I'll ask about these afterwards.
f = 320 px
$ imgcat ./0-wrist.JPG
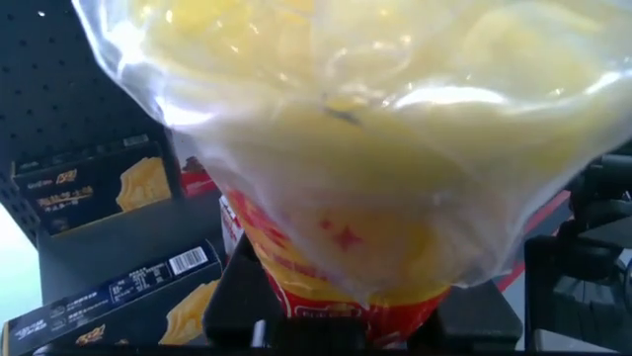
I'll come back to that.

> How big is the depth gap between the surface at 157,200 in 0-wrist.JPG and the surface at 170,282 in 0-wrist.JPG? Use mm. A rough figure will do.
about 197 millimeters
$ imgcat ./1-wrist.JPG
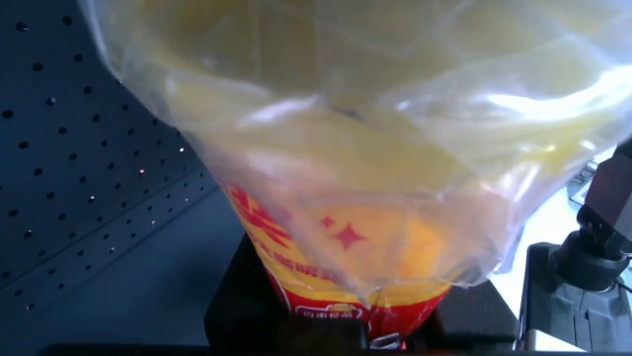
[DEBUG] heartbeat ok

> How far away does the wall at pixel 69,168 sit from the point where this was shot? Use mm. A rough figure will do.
about 262 millimeters
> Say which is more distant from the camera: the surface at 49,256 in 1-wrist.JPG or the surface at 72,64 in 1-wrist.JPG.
the surface at 49,256 in 1-wrist.JPG
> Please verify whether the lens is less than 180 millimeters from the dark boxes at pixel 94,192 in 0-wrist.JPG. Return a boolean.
false
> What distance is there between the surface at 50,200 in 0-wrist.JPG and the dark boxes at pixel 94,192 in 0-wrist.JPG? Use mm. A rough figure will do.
about 45 millimeters
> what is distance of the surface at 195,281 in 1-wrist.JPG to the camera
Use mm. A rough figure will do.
about 342 millimeters
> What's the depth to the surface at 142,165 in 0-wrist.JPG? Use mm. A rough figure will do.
about 441 millimeters
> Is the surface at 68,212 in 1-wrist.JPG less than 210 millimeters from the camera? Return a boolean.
false
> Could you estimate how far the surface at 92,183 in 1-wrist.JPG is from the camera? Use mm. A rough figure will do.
about 286 millimeters
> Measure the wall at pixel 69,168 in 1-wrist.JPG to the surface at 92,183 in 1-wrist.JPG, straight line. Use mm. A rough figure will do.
about 27 millimeters
